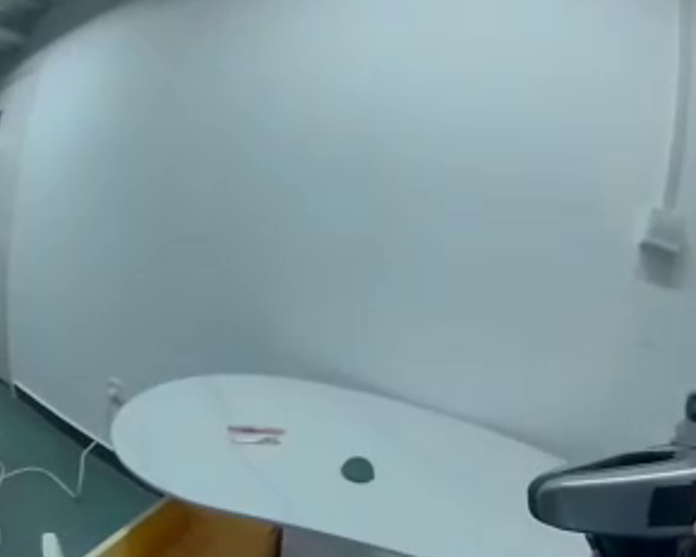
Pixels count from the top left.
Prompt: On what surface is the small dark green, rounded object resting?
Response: On the white tabletop.

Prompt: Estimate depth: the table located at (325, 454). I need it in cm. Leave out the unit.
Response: 58.6

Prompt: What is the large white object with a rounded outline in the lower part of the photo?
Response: It is a white table with a rounded top.

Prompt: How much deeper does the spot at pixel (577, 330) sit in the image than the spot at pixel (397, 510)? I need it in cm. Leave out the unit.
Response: 32.4

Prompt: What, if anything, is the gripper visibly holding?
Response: Nothing visible.

